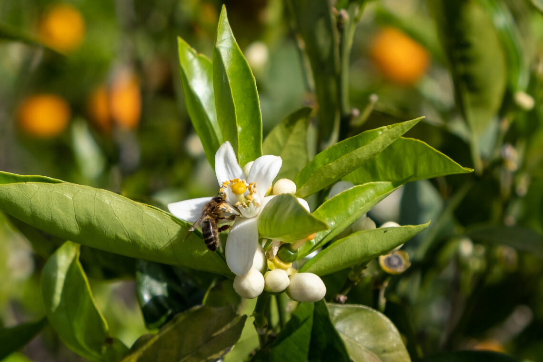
Q1. What's the minimum gripper opening that fits around the cluster of flower buds located at <279, 269> in inches?
A1. 1.0

Q2. How long is it, the white petal located at <242, 245> in inches?
A2. 0.5

Q3. Determine the physical width of the green leaf located at <236, 95>. Report lengths in inches.
A3. 0.4

